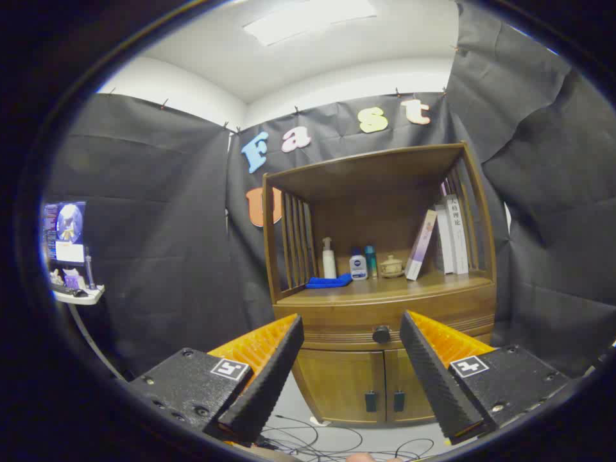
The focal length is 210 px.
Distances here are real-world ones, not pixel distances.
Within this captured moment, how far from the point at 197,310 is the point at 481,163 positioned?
6.209 feet

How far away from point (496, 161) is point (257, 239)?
147.0 cm

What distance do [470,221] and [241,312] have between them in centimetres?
141.0

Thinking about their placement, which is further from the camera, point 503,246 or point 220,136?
point 220,136

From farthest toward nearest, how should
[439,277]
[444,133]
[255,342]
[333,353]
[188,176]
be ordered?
1. [188,176]
2. [444,133]
3. [439,277]
4. [333,353]
5. [255,342]

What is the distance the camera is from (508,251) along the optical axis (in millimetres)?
654

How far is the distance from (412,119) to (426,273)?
3.875ft

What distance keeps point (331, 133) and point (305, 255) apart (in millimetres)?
1064

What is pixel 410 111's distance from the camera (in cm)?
107.2

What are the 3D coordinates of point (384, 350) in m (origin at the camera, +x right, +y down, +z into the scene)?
(0.155, 0.313, 0.367)

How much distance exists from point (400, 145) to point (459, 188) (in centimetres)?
81.9

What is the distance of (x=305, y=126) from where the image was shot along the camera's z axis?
140.0 centimetres

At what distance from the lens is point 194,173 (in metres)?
1.188

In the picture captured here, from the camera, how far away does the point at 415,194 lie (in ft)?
2.293

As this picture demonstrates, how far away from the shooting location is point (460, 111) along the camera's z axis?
825 millimetres

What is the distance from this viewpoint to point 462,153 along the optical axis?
37.4 centimetres

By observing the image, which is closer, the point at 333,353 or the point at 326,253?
the point at 333,353

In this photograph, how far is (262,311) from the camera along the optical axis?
49.67 inches

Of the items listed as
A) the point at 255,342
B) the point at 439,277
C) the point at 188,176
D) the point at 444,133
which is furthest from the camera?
the point at 188,176

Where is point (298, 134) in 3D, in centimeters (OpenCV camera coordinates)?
(-10.6, -82.6, 139.9)

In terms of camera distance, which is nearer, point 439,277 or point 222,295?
point 439,277

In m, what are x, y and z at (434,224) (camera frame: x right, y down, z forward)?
(0.392, -0.026, 0.558)

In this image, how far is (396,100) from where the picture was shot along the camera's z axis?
1139 mm
